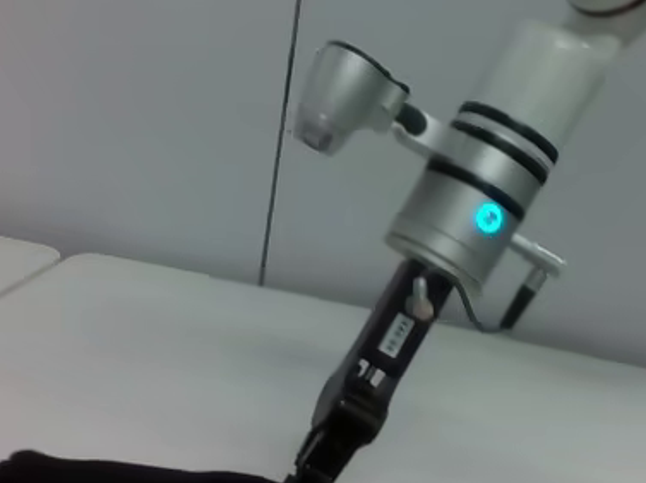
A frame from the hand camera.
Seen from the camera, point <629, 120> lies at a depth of 31.5 inches.
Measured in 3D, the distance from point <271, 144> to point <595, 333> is 11.8 inches.
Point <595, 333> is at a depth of 33.2 inches.
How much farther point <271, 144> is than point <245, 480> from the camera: 12.5 inches.
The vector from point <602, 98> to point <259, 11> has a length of 10.8 inches.
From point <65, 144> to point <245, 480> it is 17.2 inches.
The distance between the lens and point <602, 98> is 31.4 inches.
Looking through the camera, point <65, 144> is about 34.4 inches away.
